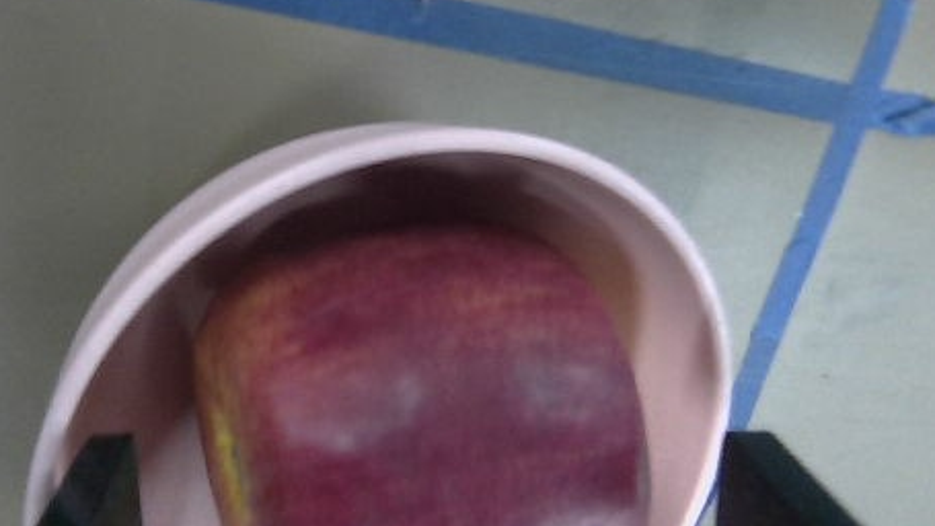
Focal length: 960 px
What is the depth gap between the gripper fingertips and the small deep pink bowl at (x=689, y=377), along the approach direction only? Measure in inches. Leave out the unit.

0.6

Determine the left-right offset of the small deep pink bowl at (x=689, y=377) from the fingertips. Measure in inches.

right 1.9

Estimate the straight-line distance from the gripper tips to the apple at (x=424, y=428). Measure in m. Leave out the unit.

0.023

